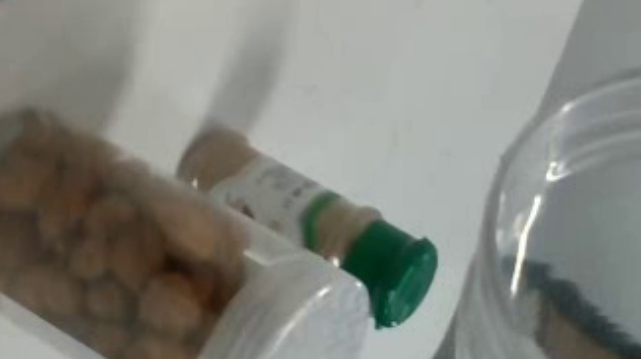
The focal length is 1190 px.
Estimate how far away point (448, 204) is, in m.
0.718
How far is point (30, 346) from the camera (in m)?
0.431
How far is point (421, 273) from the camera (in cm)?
44.1
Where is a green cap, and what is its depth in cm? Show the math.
Position in the image: (395, 263)
Endpoints: (348, 252), (424, 295)
Size in the image = sqrt((424 - 348)^2 + (295 - 252)^2) = 87 px
Actual size: about 3.3 cm
Depth = focal length * actual size / size in the image = 1190 * 3.3 / 87 = 45.1 cm
